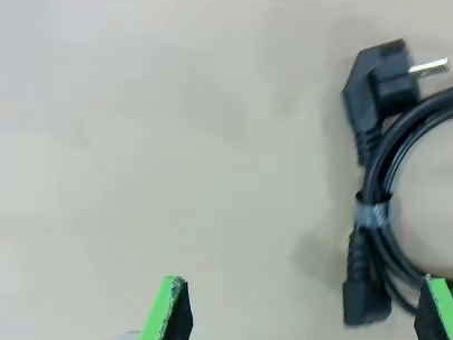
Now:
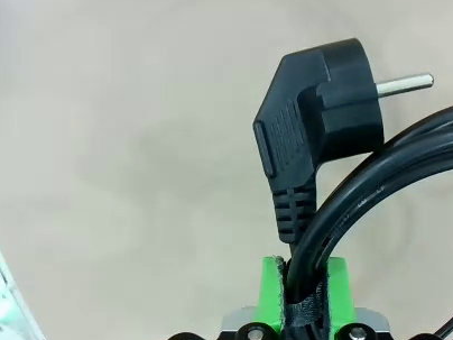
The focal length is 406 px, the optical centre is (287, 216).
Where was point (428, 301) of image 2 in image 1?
[277, 169]
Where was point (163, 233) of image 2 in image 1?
out of view
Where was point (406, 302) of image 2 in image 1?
[244, 167]
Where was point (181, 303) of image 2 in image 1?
out of view
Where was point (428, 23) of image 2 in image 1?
out of view
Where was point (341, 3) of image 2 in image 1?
out of view
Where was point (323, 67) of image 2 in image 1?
moved
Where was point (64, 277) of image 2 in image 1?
out of view
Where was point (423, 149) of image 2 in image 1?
moved
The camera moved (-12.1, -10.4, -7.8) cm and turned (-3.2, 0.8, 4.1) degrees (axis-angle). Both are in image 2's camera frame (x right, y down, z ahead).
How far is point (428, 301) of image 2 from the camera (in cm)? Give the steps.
Same point in image 1: (277, 169)
Lens distortion: too large to triangulate
Depth by eye ≈ 30.0 cm
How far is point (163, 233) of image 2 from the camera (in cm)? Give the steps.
Same point in image 1: out of view, so can't triangulate
Depth by eye ≈ 27.3 cm
